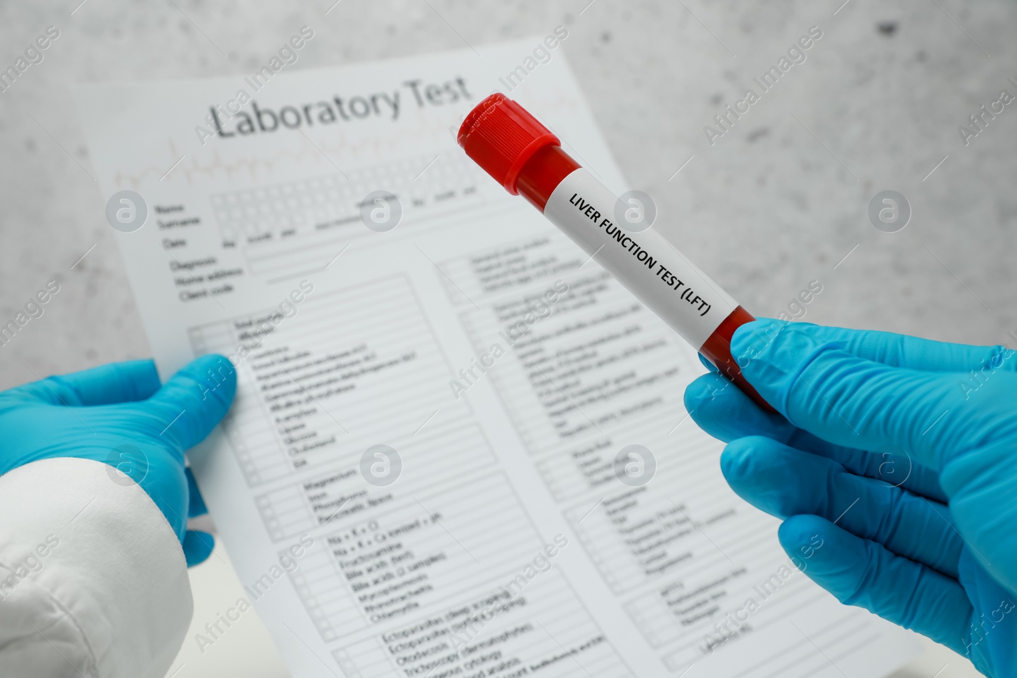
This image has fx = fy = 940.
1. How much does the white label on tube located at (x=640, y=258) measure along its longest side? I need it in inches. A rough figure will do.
About 2 inches.
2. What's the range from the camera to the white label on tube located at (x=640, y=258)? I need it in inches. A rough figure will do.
About 9 inches.
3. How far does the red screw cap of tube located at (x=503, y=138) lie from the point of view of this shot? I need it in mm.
About 232 millimetres.
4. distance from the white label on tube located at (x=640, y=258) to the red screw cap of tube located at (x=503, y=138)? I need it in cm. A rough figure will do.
About 5 centimetres.
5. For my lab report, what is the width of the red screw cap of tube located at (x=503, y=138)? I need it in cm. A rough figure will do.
About 2 centimetres.
